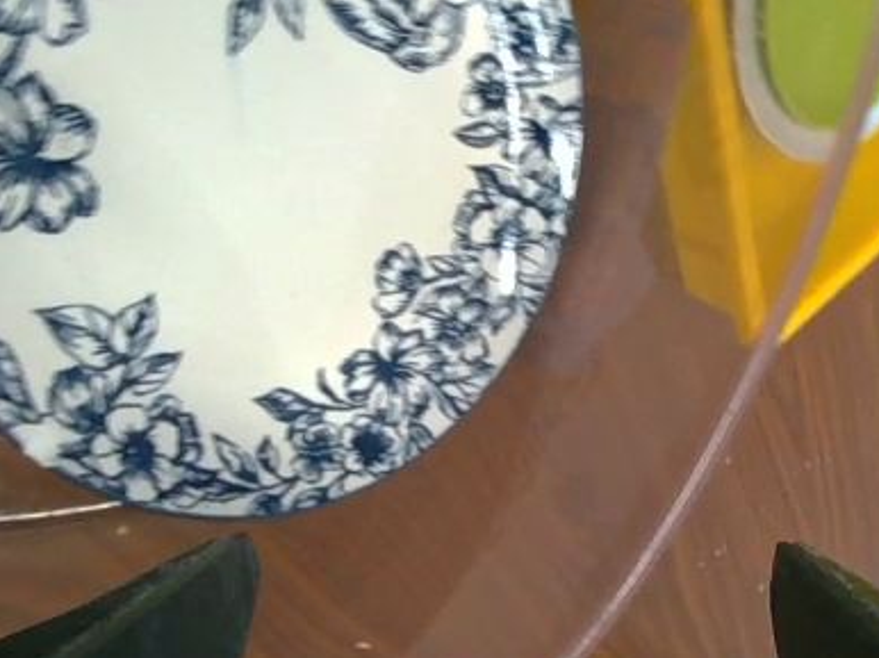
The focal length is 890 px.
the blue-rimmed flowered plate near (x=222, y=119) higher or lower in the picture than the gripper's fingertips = higher
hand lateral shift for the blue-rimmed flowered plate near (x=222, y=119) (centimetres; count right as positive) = -8.2
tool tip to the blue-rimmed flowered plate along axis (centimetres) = 13.7
